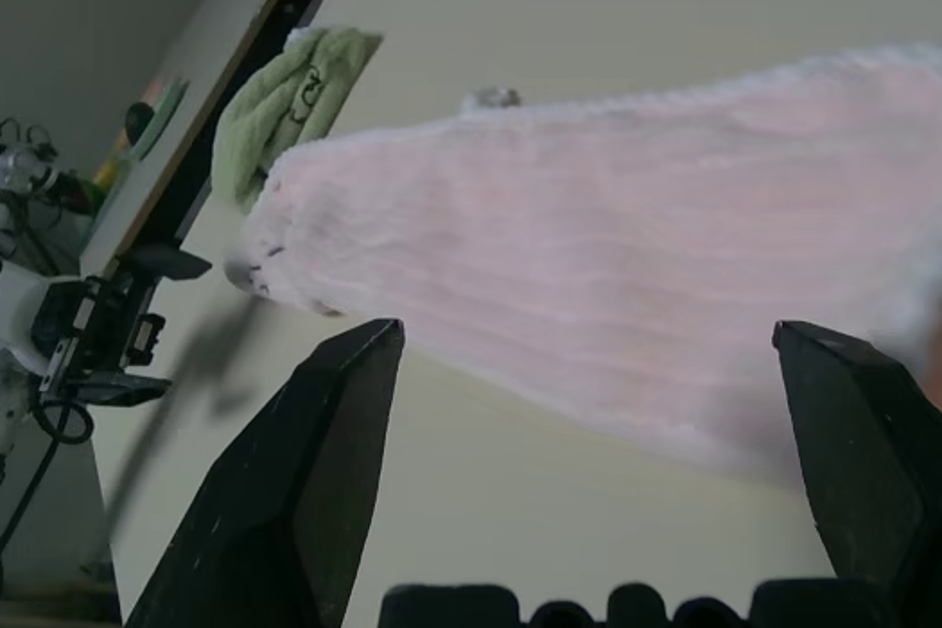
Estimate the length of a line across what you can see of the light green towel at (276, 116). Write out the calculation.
Actual size ≈ 17.1 cm
Endpoints: (212, 178), (365, 32)
Size in pixels = √((365 − 212)² + (178 − 32)²) = 211 px
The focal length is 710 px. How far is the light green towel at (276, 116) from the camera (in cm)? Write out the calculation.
Distance from the camera = focal length × actual size ÷ size in pixels = 710 × 17.1 ÷ 211 = 57.5 cm
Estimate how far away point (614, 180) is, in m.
0.251
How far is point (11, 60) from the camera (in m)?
1.722
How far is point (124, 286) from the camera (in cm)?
44.0
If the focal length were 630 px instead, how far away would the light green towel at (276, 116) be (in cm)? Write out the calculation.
Distance from the camera = focal length × actual size ÷ size in pixels = 630 × 17.1 ÷ 211 = 51.1 cm
